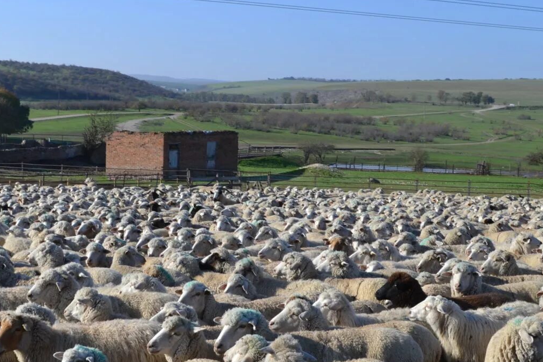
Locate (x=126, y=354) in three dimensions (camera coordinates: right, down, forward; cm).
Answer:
(-150, 179, 823)

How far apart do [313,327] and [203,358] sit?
1765 millimetres

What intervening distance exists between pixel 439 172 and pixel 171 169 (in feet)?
83.3

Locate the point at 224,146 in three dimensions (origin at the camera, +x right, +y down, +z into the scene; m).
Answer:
(-3.53, -2.56, 60.06)

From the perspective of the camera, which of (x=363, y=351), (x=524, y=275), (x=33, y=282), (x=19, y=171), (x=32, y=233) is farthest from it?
(x=19, y=171)

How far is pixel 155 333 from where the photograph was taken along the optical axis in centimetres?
842

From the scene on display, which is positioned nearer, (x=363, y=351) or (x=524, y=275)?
(x=363, y=351)

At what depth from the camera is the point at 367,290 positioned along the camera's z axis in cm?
1219

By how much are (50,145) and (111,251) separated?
58.9 meters

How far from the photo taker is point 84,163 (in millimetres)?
64124

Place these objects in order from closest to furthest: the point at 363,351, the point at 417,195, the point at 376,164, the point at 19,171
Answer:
1. the point at 363,351
2. the point at 417,195
3. the point at 19,171
4. the point at 376,164

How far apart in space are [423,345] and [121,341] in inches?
127

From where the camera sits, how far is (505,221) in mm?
26396

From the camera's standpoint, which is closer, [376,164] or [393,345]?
[393,345]

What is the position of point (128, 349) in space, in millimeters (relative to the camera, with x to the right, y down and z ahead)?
(-1485, 1748, 8263)

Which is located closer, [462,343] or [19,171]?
[462,343]

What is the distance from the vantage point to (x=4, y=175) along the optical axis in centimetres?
4899

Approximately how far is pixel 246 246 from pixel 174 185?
1085 inches

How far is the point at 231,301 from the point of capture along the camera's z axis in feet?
34.1

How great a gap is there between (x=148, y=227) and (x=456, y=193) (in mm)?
27900

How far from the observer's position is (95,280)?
41.3 feet

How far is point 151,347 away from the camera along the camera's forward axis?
7813 mm

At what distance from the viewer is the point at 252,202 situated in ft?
109
